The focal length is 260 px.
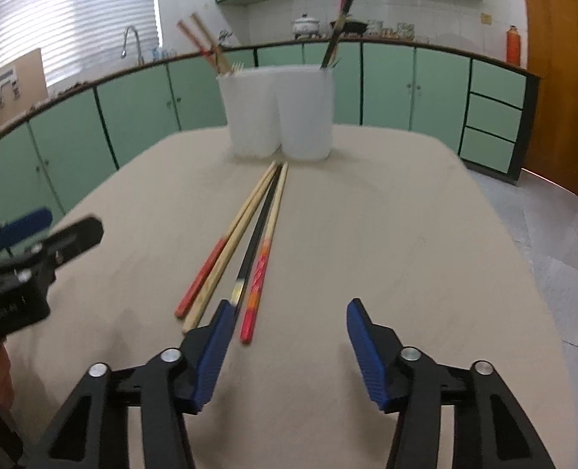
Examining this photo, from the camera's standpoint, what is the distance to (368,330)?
0.298ft

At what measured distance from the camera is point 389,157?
0.332 meters

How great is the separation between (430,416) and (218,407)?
0.343 feet

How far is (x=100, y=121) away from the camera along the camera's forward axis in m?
1.082

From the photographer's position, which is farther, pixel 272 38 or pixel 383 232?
pixel 272 38

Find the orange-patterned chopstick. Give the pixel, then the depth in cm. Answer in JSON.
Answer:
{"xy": [262, 262], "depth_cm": 18.7}

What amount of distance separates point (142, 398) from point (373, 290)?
0.146 meters

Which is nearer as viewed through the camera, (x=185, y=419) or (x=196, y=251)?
(x=185, y=419)

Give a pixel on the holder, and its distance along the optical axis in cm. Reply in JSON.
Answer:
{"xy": [281, 117], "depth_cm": 30.6}

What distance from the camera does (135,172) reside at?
0.373 metres

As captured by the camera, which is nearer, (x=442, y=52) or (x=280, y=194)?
(x=280, y=194)

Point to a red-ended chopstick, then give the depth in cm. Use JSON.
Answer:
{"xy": [202, 277], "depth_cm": 18.0}

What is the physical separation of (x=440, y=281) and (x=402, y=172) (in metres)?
0.174

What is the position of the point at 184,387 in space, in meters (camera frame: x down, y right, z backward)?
(0.046, -0.031, -0.064)

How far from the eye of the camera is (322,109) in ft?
0.938

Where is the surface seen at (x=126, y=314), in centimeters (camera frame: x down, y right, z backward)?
(5.8, -11.9, -15.7)

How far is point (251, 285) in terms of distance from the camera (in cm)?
17.5

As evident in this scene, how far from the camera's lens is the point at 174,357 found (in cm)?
7.3

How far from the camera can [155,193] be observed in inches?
11.87

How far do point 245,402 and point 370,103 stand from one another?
1878mm
